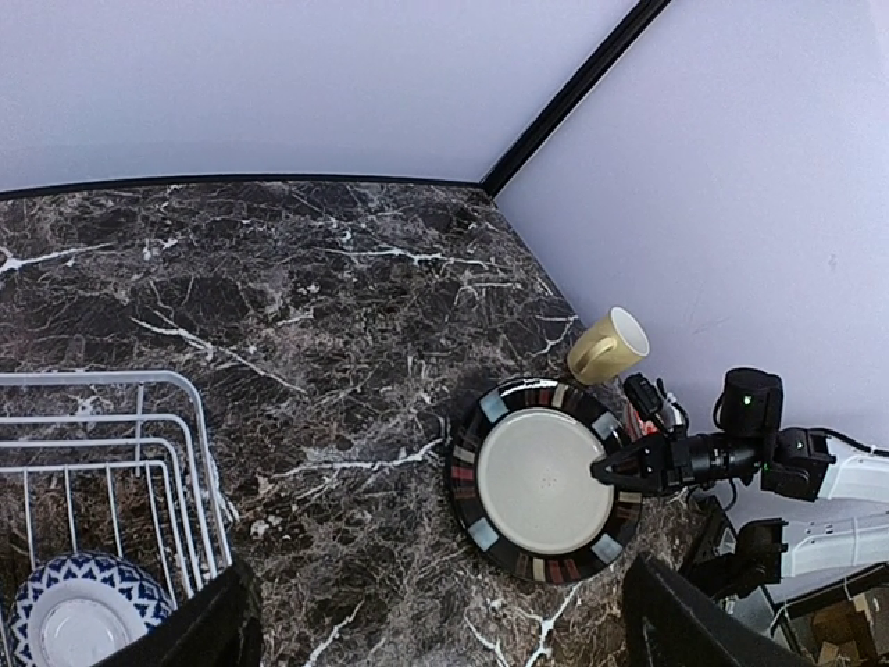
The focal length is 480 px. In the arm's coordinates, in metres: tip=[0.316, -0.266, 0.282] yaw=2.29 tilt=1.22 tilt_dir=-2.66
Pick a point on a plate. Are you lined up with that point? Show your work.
Plate: at (550, 524)
Spot straight below the gripper: (229, 637)
Gap right in the image ≈ 0.284 m
Gap up in the image ≈ 0.134 m
Image right, in the arm's axes = (cos(yaw), sin(yaw)) = (cos(2.29), sin(2.29)) = (-0.659, 0.752)
Image up, in the arm's axes = (-sin(yaw), cos(yaw)) = (-0.752, -0.659)
Move = gap right × image right + gap up × image up = 0.284 × (-0.659, 0.752) + 0.134 × (-0.752, -0.659) = (-0.288, 0.125) m
New position = tip + move = (0.316, -0.266) + (-0.288, 0.125) = (0.028, -0.141) m
Distance to move = √((-0.288)² + 0.125²) = 0.314 m
Lined up (within 0.02 m)? 0.314 ≥ 0.02, so no
